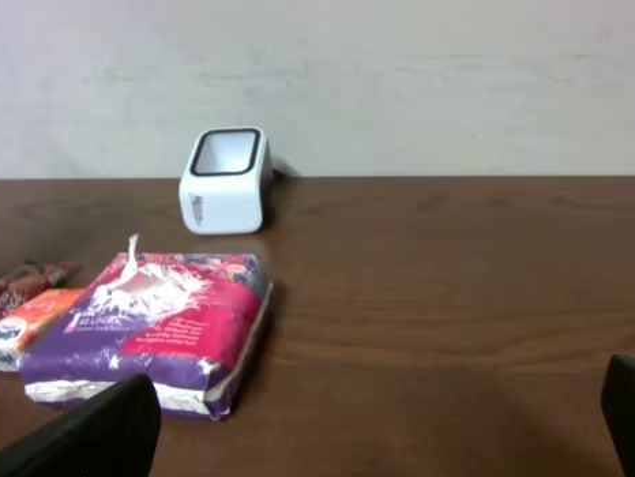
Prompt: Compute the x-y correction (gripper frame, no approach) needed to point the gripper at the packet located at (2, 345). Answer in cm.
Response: 26.4 centimetres to the left / 12.5 centimetres down.

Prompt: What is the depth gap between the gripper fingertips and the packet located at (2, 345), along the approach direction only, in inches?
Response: About 7.1 inches.

